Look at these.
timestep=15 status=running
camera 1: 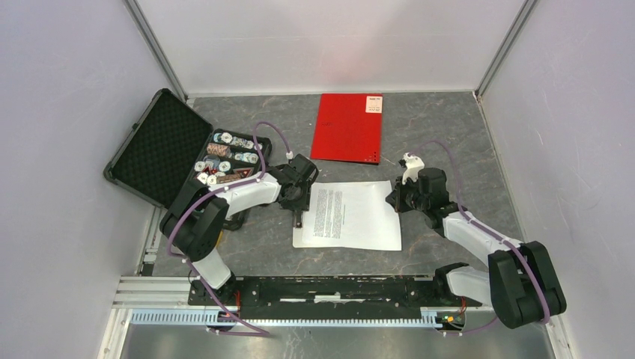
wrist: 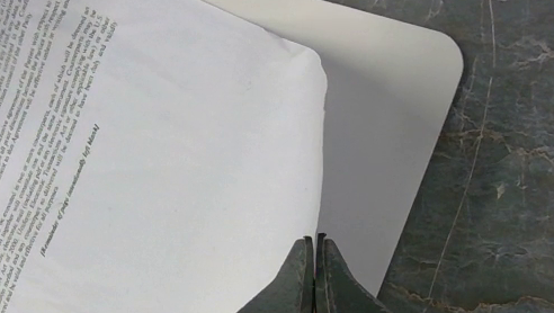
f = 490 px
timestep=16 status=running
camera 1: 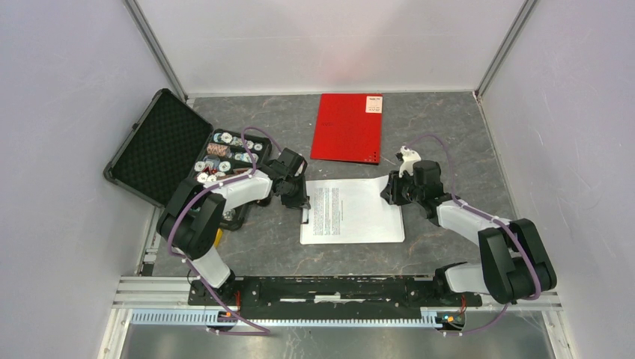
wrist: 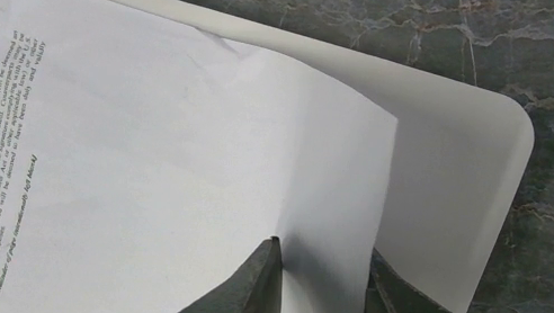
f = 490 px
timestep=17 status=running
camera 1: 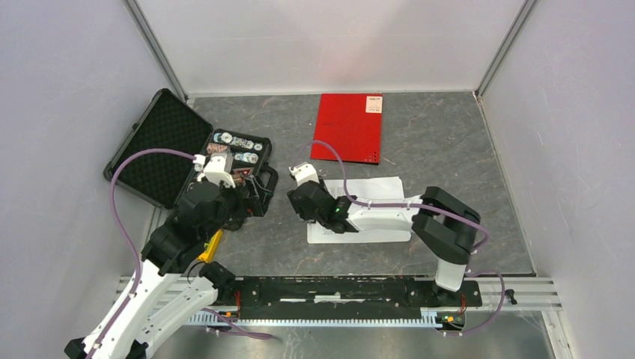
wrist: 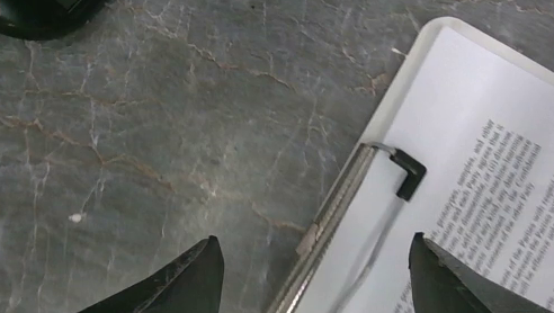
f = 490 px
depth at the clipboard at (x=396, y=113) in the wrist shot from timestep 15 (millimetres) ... 180
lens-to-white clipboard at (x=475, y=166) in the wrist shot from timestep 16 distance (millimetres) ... 155
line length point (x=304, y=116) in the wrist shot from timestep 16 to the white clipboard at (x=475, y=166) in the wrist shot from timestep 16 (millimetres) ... 62
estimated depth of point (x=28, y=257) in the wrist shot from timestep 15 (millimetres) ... 241
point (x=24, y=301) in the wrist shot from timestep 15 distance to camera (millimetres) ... 241
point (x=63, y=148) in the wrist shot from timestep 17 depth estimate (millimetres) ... 210
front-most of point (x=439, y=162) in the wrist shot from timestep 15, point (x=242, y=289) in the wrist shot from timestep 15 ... point (x=439, y=162) in the wrist shot from timestep 15
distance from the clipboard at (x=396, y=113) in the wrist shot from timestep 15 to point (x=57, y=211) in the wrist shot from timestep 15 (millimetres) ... 163
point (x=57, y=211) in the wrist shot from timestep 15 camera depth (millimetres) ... 237
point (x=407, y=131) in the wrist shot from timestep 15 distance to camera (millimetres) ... 178
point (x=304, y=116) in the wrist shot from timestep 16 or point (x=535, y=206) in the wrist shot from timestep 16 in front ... point (x=535, y=206) in the wrist shot from timestep 16
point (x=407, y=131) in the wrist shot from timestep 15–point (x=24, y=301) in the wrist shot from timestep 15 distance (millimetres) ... 198
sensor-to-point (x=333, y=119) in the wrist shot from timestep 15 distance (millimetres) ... 188
